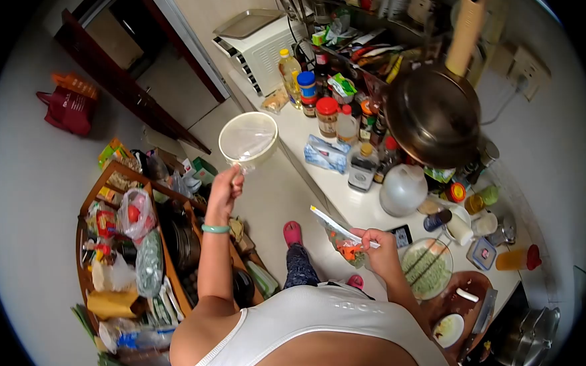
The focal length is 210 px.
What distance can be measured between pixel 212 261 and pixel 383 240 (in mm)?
353

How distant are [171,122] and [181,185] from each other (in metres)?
0.77

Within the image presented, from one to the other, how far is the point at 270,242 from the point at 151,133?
1.63 m

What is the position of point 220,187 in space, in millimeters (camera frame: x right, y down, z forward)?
(-159, 10, 428)

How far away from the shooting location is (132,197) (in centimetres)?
63.9

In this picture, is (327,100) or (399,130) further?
(327,100)

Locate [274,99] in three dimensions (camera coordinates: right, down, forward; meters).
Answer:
(-0.089, -0.416, 0.957)

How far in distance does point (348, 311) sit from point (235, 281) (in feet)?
2.79

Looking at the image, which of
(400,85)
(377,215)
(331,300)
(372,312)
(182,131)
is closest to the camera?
(372,312)

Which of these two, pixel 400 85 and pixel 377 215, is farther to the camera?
pixel 377 215

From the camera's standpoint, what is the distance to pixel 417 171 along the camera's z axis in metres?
0.47

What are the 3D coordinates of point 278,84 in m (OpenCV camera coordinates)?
(-0.073, -0.516, 0.987)

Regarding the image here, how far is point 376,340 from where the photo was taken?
180mm

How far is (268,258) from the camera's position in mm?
1536

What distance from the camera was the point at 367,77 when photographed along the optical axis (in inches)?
27.23

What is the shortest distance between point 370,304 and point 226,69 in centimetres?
150.0

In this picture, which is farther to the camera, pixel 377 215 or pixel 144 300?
pixel 377 215

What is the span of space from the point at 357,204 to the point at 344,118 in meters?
0.44

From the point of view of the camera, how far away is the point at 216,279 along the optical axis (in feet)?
1.27

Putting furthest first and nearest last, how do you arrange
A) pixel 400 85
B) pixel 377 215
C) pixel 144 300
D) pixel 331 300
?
pixel 377 215 → pixel 144 300 → pixel 400 85 → pixel 331 300

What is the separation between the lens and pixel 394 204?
0.60 meters

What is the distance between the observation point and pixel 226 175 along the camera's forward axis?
439 mm

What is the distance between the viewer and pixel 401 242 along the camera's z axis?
0.62 meters
